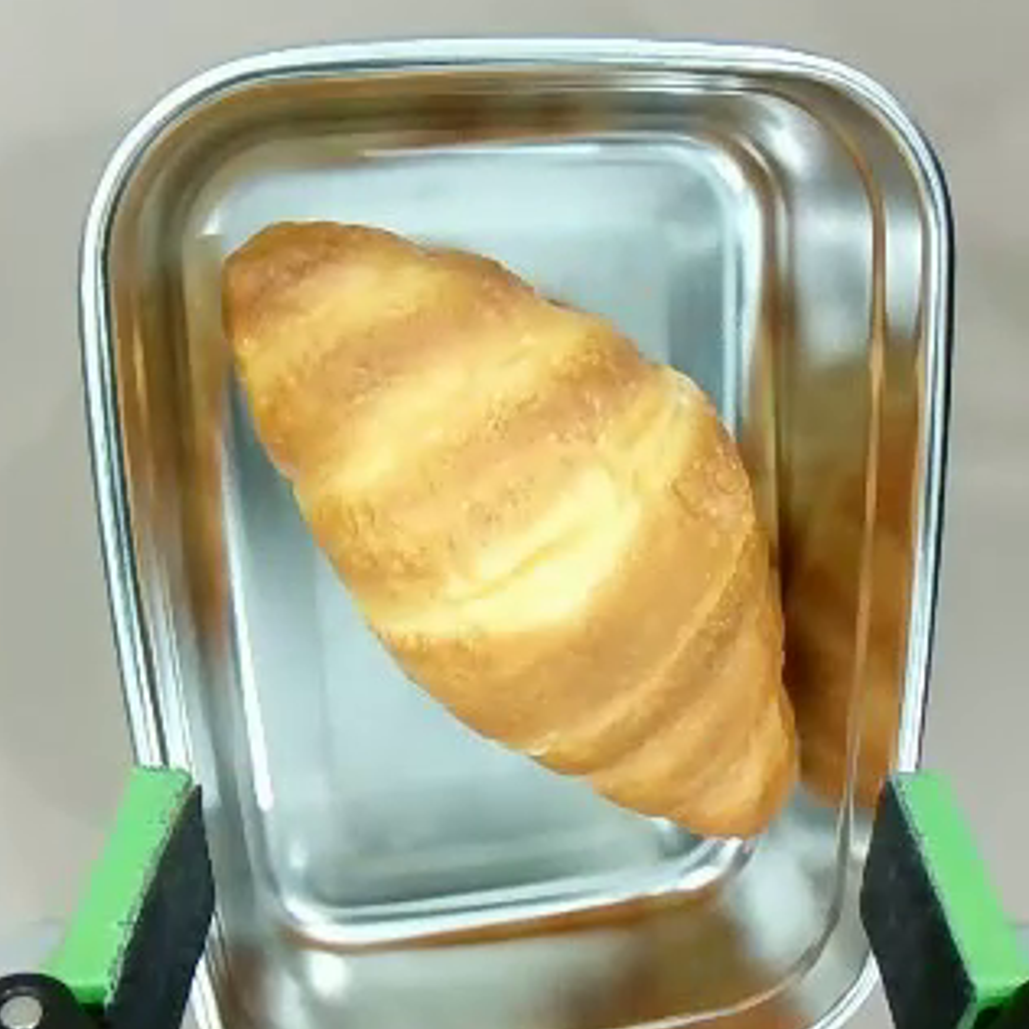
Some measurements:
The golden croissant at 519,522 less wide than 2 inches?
no
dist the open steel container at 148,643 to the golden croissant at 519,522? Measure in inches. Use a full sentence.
The open steel container at 148,643 and the golden croissant at 519,522 sit about 2.3 inches from each other.
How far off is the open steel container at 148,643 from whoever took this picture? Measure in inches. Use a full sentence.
The camera sees the open steel container at 148,643 at a depth of 6.5 inches.
